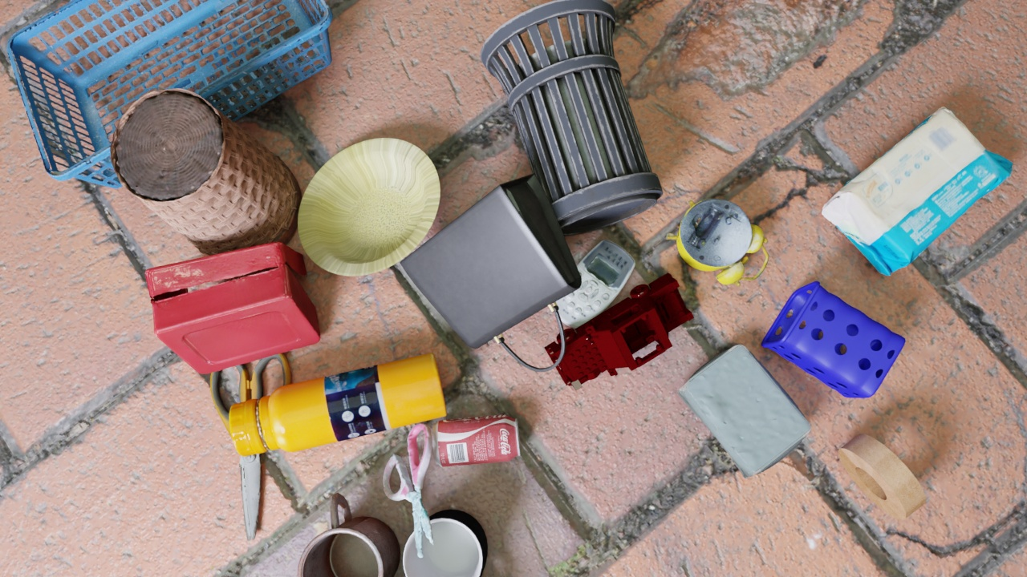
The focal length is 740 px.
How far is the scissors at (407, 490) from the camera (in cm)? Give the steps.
Opposite edges: (417, 423), (419, 557)
Actual size across the view ≈ 14.5 cm
Size in the image = √((419 − 417)² + (557 − 423)²) = 134 px
Distance = focal length × actual size / size in the image = 740 × 14.5 / 134 = 80.1 cm
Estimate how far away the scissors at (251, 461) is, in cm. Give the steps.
Opposite edges: (211, 372), (253, 539)
Actual size across the view ≈ 20.6 cm
Size in the image = √((253 − 211)² + (539 − 372)²) = 172 px
Distance = focal length × actual size / size in the image = 740 × 20.6 / 172 = 88.6 cm
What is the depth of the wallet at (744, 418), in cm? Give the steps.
Opposite edges: (708, 362), (783, 457)
Actual size across the view ≈ 14.0 cm
Size in the image = √((783 − 708)² + (457 − 362)²) = 121 px
Distance = focal length × actual size / size in the image = 740 × 14.0 / 121 = 85.6 cm
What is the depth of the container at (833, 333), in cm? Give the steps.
Opposite edges: (782, 309), (887, 373)
Actual size across the view ≈ 14.0 cm
Size in the image = √((887 − 782)² + (373 − 309)²) = 123 px
Distance = focal length × actual size / size in the image = 740 × 14.0 / 123 = 84.2 cm
